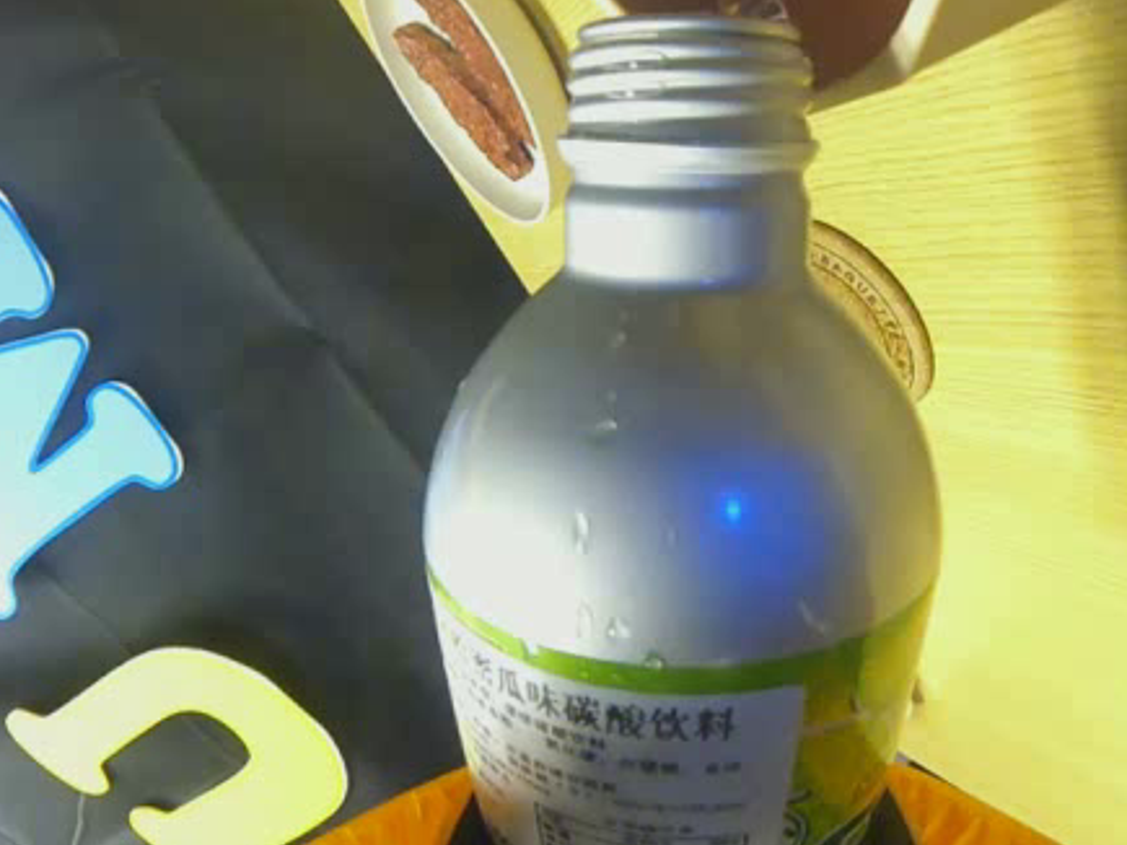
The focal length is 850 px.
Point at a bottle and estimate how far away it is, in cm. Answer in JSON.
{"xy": [687, 465], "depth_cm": 7.8}
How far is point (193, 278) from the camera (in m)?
0.62
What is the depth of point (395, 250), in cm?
68.5
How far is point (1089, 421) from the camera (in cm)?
28.2
